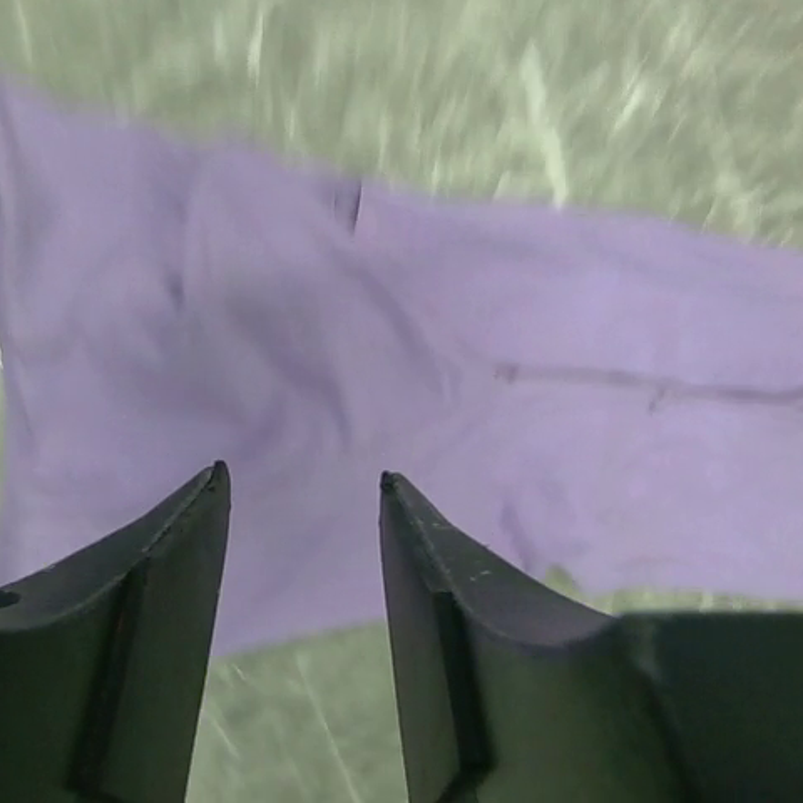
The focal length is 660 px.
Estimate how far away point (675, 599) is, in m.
0.391
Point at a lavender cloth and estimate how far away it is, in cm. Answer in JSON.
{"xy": [626, 397], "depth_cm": 36.2}
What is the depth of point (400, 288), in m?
0.315
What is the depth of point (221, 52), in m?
0.279
